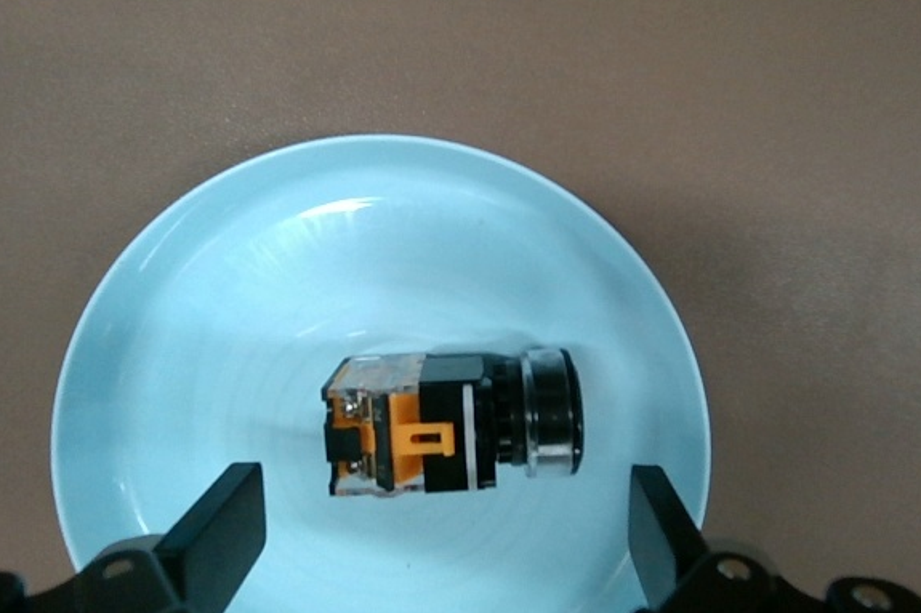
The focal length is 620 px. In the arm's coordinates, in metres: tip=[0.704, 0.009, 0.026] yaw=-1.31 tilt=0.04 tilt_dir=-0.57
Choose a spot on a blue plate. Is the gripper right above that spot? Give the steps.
Blue plate: pixel (337, 248)
Where the gripper would land: (446, 499)
Gap right in the picture: about -0.031 m
Gap up in the picture: about 0.066 m
Picture right, in the arm's axes = (cos(yaw), sin(yaw)) = (cos(-1.31), sin(-1.31)) = (0.258, -0.966)
Picture up, in the arm's axes = (-sin(yaw), cos(yaw)) = (0.966, 0.258)
Move = gap right * picture right + gap up * picture up = -0.031 * (0.258, -0.966) + 0.066 * (0.966, 0.258) = (0.056, 0.047) m
Target = tip + move = (0.704, 0.009) + (0.056, 0.047) = (0.760, 0.056) m
Distance to move = sqrt(0.056^2 + 0.047^2) = 0.073 m
Lined up (within 0.02 m)? 0.073 >= 0.02, so no
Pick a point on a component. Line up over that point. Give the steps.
Component: pixel (418, 421)
Where the gripper would land: (446, 499)
Gap right in the picture: about -0.006 m
Gap up in the picture: about 0.022 m
Picture right, in the arm's axes = (cos(yaw), sin(yaw)) = (cos(-1.31), sin(-1.31)) = (0.258, -0.966)
Picture up, in the arm's axes = (-sin(yaw), cos(yaw)) = (0.966, 0.258)
Move = gap right * picture right + gap up * picture up = -0.006 * (0.258, -0.966) + 0.022 * (0.966, 0.258) = (0.020, 0.011) m
Target = tip + move = (0.704, 0.009) + (0.020, 0.011) = (0.724, 0.020) m
Distance to move = sqrt(0.020^2 + 0.011^2) = 0.023 m
Lined up already (within 0.02 m)? 0.023 >= 0.02, so no
